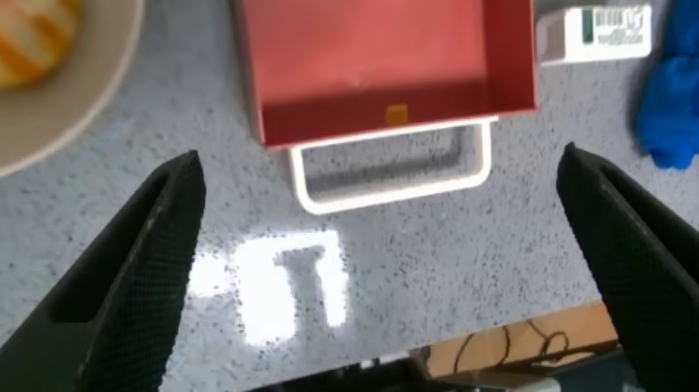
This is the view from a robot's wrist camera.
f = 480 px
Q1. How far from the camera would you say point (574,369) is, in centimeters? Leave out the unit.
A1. 51.2

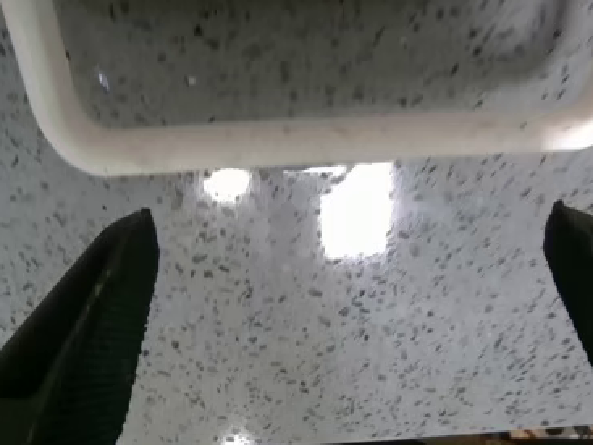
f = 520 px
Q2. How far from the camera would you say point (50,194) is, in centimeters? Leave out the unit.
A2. 17.2

